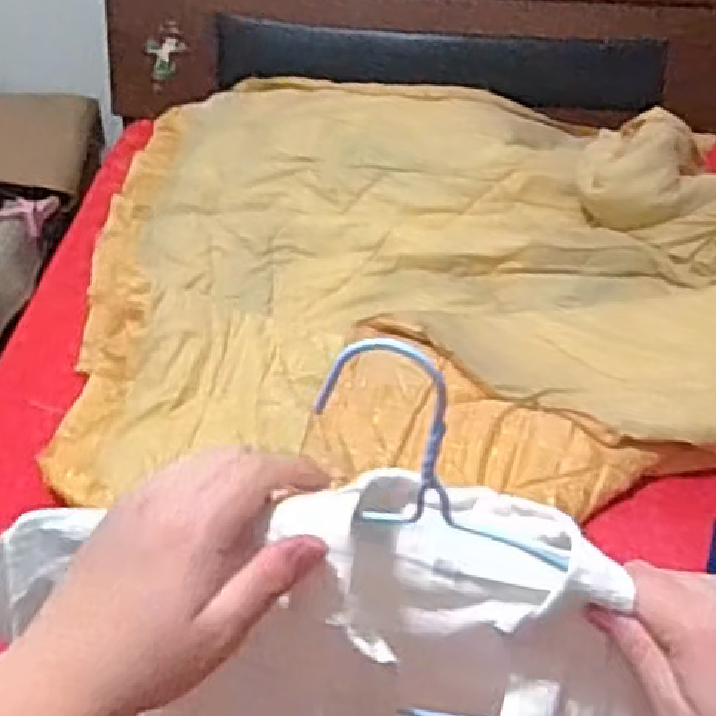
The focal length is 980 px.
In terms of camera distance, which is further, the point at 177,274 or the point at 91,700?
the point at 177,274

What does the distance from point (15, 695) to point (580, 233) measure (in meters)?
1.714

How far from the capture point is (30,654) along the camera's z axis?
0.449 metres

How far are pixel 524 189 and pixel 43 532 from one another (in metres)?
1.633

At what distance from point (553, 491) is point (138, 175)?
1205mm

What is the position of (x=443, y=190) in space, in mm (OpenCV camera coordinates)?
(183, -353, 2029)

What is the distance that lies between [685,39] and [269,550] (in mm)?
2256

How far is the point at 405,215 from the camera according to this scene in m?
2.000

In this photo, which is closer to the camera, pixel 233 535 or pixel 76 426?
pixel 233 535

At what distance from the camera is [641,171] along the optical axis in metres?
1.835

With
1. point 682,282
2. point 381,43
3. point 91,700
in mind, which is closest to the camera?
point 91,700

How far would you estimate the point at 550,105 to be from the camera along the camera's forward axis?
2.310 meters

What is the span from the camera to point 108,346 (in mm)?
1684

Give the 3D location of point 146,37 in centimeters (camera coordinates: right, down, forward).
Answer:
(-49.2, -75.6, 232.9)

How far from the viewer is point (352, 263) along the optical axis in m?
1.886

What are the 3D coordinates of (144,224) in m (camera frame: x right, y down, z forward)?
(-0.419, -0.270, 1.997)

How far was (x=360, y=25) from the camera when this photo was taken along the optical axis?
2341 mm

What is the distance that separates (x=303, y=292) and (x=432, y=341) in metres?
0.327

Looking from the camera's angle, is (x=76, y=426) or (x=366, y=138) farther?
(x=366, y=138)

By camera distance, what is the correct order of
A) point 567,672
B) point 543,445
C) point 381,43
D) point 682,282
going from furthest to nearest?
point 381,43
point 682,282
point 543,445
point 567,672

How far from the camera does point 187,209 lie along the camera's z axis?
202.5 cm

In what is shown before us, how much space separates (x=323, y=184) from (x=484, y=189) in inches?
13.15

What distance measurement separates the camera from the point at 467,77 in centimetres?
232.0
